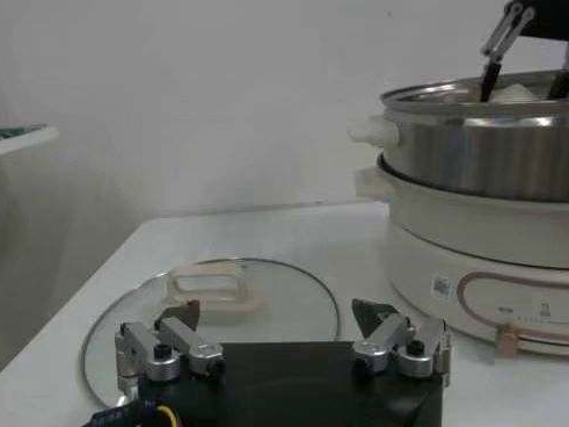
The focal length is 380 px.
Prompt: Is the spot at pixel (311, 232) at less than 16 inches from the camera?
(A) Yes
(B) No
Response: B

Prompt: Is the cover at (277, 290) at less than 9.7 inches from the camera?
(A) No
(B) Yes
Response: A

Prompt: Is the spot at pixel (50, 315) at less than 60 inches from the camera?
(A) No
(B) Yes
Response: B

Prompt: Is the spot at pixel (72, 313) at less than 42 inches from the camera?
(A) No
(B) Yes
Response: B

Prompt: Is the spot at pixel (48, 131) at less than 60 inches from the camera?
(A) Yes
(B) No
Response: A

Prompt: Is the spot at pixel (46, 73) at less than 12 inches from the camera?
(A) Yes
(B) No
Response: B

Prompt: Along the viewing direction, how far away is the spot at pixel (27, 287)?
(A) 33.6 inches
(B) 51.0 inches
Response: A

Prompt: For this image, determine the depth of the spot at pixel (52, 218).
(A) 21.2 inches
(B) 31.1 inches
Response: B

